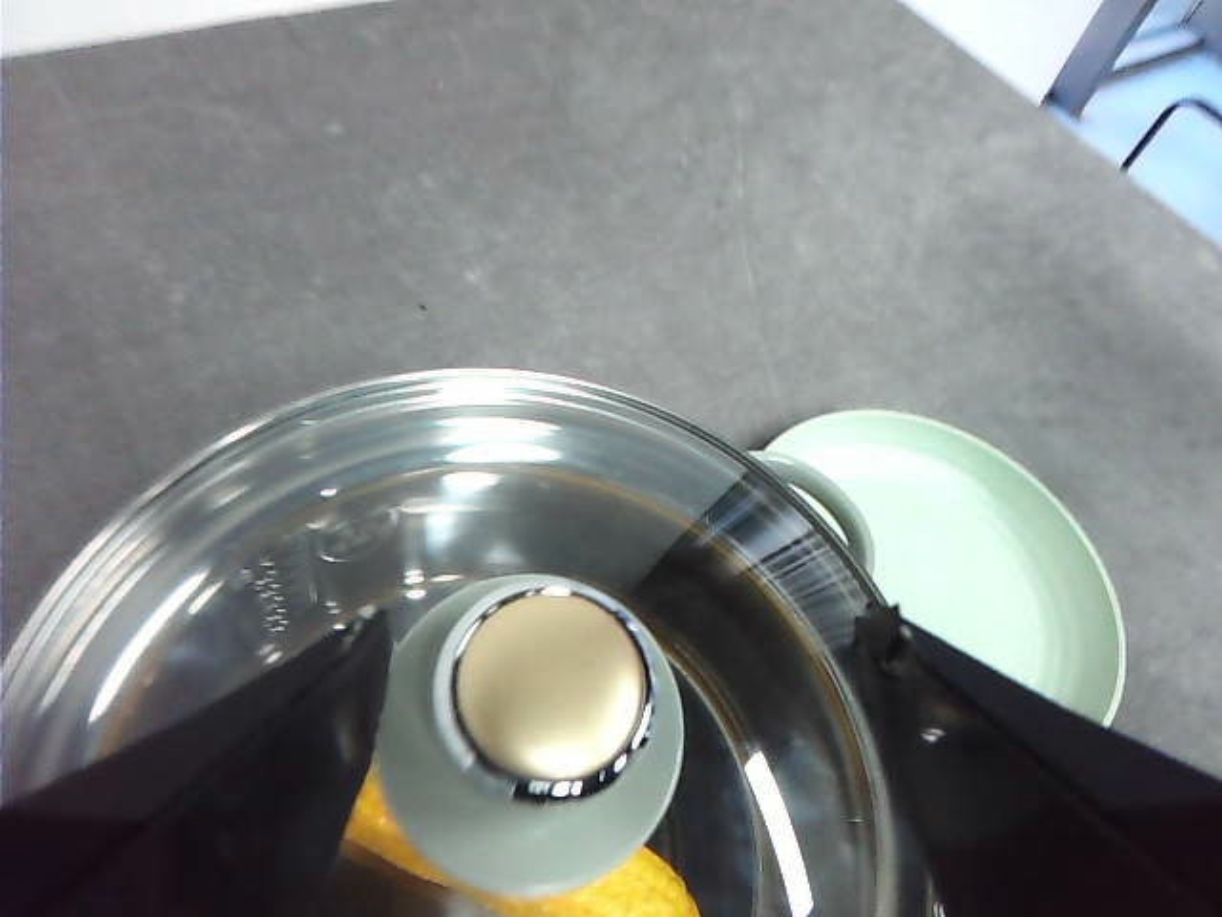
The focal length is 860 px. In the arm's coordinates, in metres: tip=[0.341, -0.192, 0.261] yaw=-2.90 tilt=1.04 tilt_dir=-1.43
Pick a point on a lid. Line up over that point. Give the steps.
Lid: pixel (396, 495)
Where the gripper would land: (579, 754)
Gap right in the image ≈ -0.055 m
Gap up in the image ≈ 0.104 m
Image right, in the arm's axes = (cos(yaw), sin(yaw)) = (cos(-2.90), sin(-2.90)) = (-0.971, -0.239)
Image up, in the arm's axes = (-sin(yaw), cos(yaw)) = (0.239, -0.971)
Move = gap right × image right + gap up × image up = -0.055 × (-0.971, -0.239) + 0.104 × (0.239, -0.971) = (0.078, -0.088) m
Goal = tip + move = (0.341, -0.192) + (0.078, -0.088) = (0.419, -0.280) m
Distance to move = √(0.078² + (-0.088)²) = 0.118 m
Already lined up (within 0.02 m)? 0.118 ≥ 0.02, so no
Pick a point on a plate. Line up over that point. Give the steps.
Plate: pixel (982, 558)
Where the gripper would land: (579, 754)
Gap right in the image ≈ 0.238 m
Gap up in the image ≈ 0.190 m
Image right, in the arm's axes = (cos(yaw), sin(yaw)) = (cos(-2.90), sin(-2.90)) = (-0.971, -0.239)
Image up, in the arm's axes = (-sin(yaw), cos(yaw)) = (0.239, -0.971)
Move = gap right × image right + gap up × image up = 0.238 × (-0.971, -0.239) + 0.190 × (0.239, -0.971) = (-0.186, -0.241) m
Goal = tip + move = (0.341, -0.192) + (-0.186, -0.241) = (0.155, -0.433) m
Distance to move = √((-0.186)² + (-0.241)²) = 0.304 m
Already lined up (within 0.02 m)? 0.304 ≥ 0.02, so no
